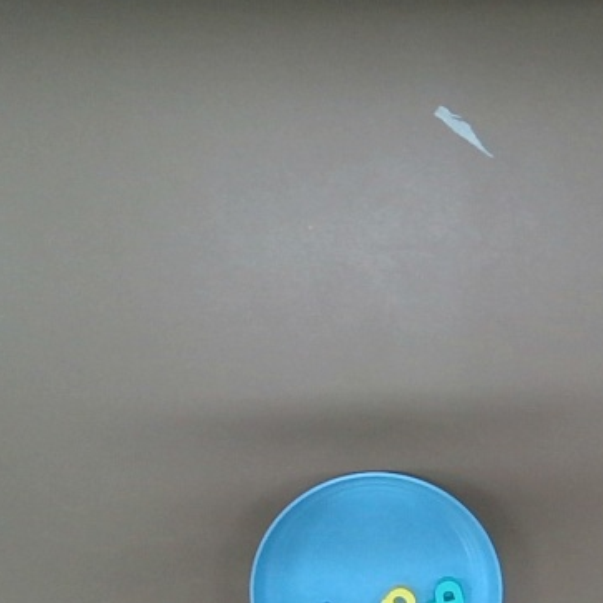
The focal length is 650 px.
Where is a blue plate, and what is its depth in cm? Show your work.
Location: (376, 592)
Edges: (251, 591), (502, 591)
Span in pixels = 502 - 251 = 251 px
Actual span ≈ 19.7 cm
Distance = focal length × actual span / span in pixels = 650 × 19.7 / 251 = 51.0 cm
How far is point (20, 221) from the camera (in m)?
0.488
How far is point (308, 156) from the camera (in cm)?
48.5
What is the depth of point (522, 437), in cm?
51.5
